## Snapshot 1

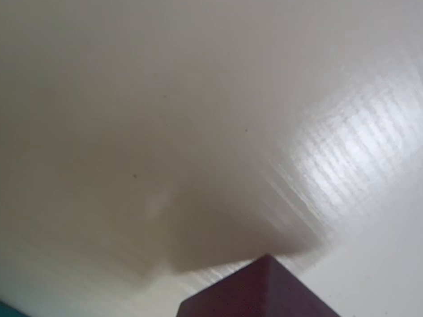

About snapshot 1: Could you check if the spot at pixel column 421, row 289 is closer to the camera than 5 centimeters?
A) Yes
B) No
B) No
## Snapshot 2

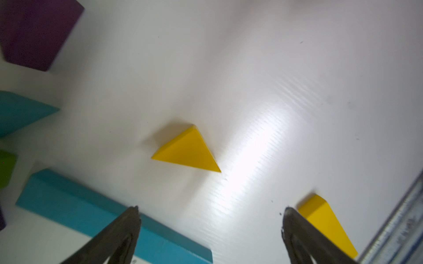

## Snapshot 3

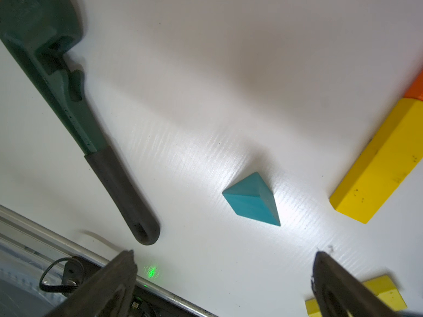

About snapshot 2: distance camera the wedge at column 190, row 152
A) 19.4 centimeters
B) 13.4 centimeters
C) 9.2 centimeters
B) 13.4 centimeters
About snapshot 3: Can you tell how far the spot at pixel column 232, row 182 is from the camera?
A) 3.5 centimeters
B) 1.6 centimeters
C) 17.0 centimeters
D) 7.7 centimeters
C) 17.0 centimeters
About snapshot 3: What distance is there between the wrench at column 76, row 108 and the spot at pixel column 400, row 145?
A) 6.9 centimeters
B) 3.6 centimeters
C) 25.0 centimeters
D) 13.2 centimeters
C) 25.0 centimeters
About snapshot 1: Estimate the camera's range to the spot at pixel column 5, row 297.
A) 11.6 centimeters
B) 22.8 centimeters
A) 11.6 centimeters
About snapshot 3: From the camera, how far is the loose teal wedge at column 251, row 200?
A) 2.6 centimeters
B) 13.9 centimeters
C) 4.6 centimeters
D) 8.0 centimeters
B) 13.9 centimeters
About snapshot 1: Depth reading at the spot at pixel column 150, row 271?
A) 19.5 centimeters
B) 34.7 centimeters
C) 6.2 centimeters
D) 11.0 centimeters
D) 11.0 centimeters
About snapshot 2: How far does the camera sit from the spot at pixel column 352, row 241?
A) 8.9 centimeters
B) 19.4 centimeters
B) 19.4 centimeters
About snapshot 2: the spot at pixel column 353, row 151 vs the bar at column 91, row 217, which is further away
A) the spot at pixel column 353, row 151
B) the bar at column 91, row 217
A) the spot at pixel column 353, row 151
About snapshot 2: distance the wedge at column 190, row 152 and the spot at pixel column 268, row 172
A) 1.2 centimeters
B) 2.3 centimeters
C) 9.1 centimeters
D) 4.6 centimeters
C) 9.1 centimeters
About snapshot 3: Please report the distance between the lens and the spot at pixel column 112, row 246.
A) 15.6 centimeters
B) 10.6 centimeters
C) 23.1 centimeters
C) 23.1 centimeters
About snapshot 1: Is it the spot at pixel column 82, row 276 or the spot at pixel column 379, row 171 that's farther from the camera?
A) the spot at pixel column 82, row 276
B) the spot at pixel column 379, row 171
A) the spot at pixel column 82, row 276
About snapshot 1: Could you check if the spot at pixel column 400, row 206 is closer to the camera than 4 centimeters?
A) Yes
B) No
B) No
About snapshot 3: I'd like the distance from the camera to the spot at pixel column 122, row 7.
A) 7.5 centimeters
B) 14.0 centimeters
B) 14.0 centimeters
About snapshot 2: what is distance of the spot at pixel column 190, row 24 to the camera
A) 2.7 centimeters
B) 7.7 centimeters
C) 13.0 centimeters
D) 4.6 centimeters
C) 13.0 centimeters
